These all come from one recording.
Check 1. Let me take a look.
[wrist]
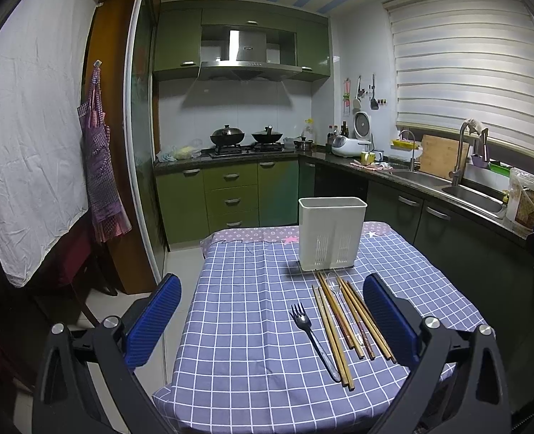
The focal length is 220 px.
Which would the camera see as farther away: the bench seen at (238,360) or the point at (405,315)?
bench seen at (238,360)

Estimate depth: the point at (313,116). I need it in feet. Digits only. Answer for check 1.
7.8

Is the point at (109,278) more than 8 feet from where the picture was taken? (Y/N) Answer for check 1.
N

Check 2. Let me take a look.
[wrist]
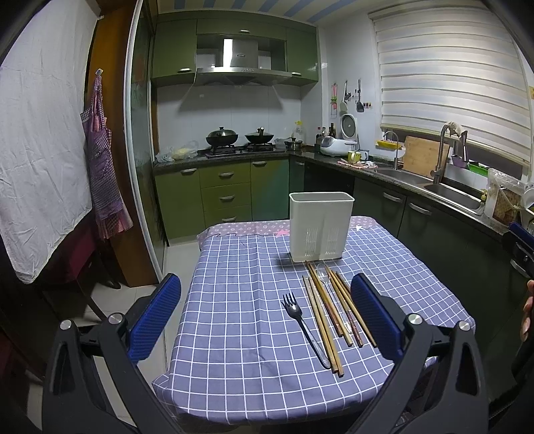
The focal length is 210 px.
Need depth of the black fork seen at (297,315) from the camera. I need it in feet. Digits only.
1.1

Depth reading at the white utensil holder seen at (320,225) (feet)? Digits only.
1.5

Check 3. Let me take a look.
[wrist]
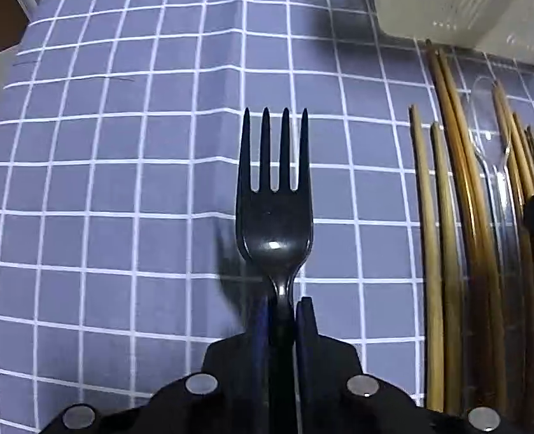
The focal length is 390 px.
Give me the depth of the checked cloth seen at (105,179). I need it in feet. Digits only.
0.6

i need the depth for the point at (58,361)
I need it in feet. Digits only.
0.5

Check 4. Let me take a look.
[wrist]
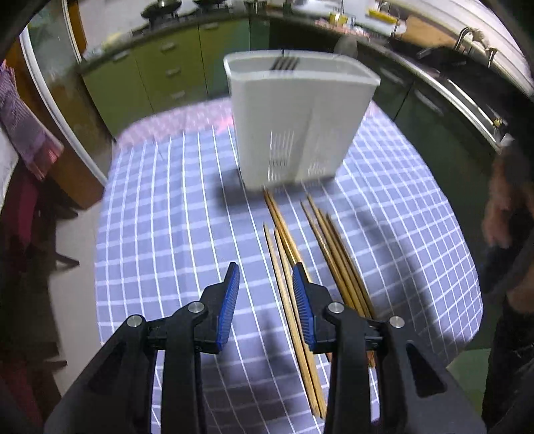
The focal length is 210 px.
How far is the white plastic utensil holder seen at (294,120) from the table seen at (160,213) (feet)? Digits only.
0.7

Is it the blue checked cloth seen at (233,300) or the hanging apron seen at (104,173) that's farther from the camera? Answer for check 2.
hanging apron

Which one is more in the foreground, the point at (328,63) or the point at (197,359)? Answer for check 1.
point at (197,359)

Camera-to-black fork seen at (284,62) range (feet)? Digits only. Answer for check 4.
0.5

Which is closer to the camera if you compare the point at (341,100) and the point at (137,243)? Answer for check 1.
point at (137,243)

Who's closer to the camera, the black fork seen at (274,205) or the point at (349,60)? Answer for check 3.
black fork seen at (274,205)

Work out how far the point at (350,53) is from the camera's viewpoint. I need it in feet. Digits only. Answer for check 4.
2.1

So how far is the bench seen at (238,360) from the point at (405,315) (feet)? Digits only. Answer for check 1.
1.0

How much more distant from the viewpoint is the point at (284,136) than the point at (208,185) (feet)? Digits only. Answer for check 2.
2.1

